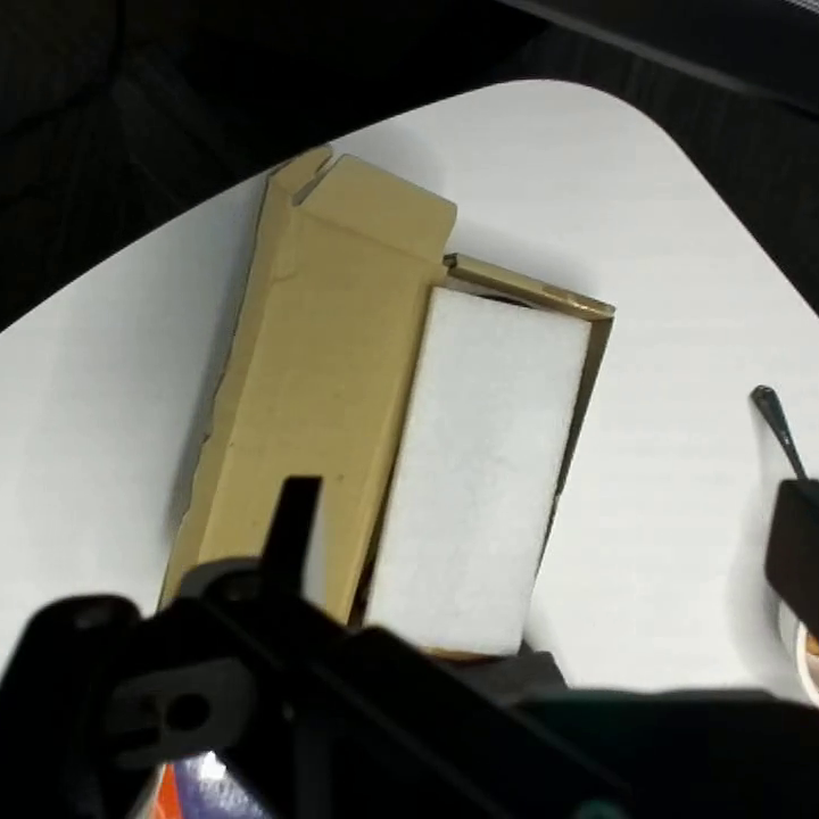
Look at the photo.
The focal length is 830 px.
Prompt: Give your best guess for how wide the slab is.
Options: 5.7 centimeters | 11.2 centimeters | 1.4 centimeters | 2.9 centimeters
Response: 11.2 centimeters

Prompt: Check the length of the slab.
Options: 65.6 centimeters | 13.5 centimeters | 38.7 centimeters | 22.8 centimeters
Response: 22.8 centimeters

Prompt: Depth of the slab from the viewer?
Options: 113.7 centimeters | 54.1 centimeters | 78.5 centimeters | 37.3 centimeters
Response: 54.1 centimeters

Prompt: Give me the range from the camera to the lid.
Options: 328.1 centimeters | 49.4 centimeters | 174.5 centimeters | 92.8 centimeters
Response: 49.4 centimeters

